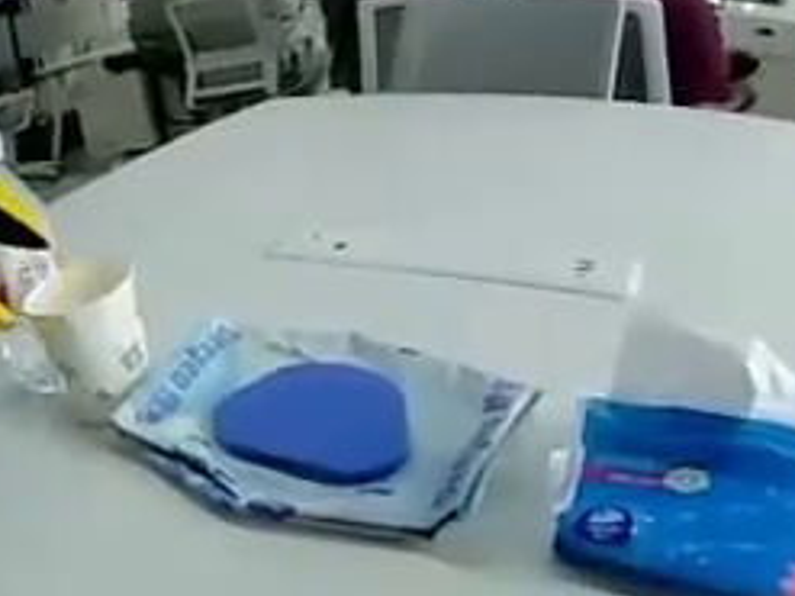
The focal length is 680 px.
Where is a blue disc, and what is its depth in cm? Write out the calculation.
Pixel: (323, 423)
Endpoints: (214, 425), (407, 425)
Size in pixels = 407 - 214 = 193 px
Actual size ~ 10.5 cm
Distance = focal length * actual size / size in pixels = 680 * 10.5 / 193 = 37.0 cm
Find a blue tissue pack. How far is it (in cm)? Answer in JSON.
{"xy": [754, 510], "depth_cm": 24.1}
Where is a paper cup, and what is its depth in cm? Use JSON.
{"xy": [82, 310], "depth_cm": 34.6}
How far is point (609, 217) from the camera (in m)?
0.563
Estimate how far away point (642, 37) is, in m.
1.062
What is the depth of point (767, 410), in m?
0.248
